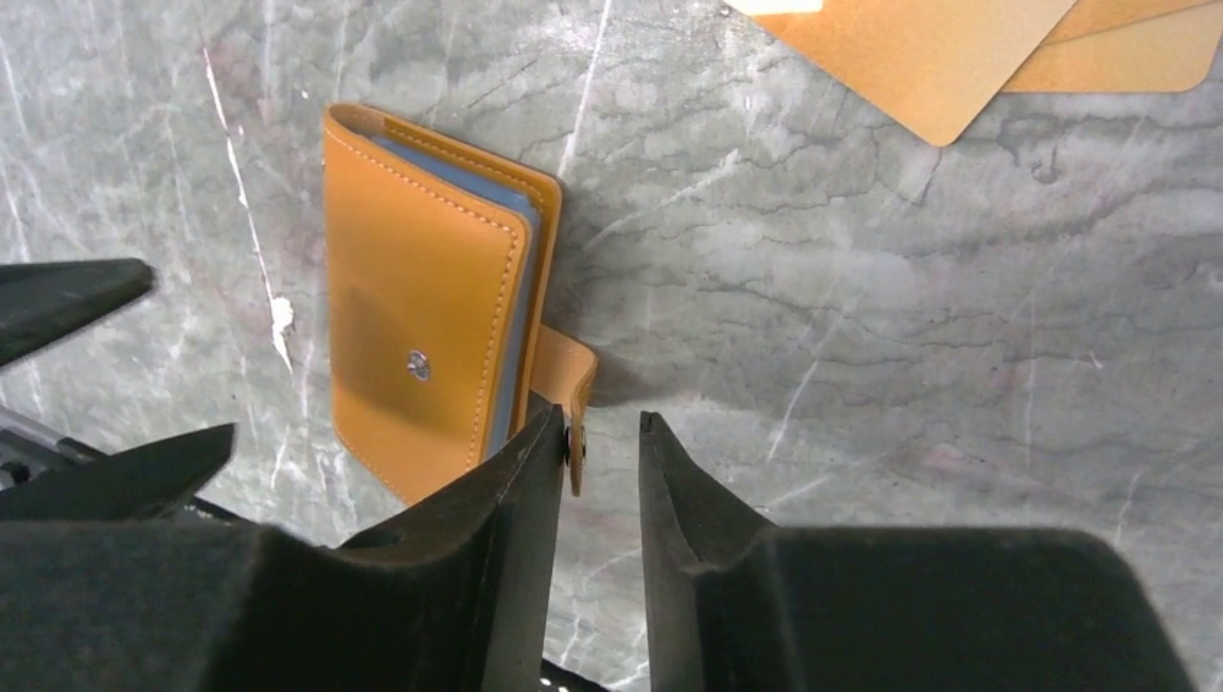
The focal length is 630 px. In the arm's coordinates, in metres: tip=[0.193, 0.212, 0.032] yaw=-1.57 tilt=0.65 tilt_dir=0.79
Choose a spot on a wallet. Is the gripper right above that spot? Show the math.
Wallet: at (443, 212)
Spot straight below the gripper: (644, 380)
Gap right in the picture ≈ -0.038 m
Gap up in the picture ≈ 0.046 m
Picture right, in the arm's axes = (cos(yaw), sin(yaw)) = (cos(-1.57), sin(-1.57)) = (0.001, -1.000)
Picture up, in the arm's axes = (-sin(yaw), cos(yaw)) = (1.000, 0.001)
Move = gap right · picture right + gap up · picture up = -0.038 · (0.001, -1.000) + 0.046 · (1.000, 0.001) = (0.046, 0.038) m
Target = tip + move = (0.193, 0.212) + (0.046, 0.038) = (0.239, 0.250) m
Length of the move = √(0.046² + 0.038²) = 0.060 m
Lined up (within 0.02 m)? 0.060 ≥ 0.02, so no
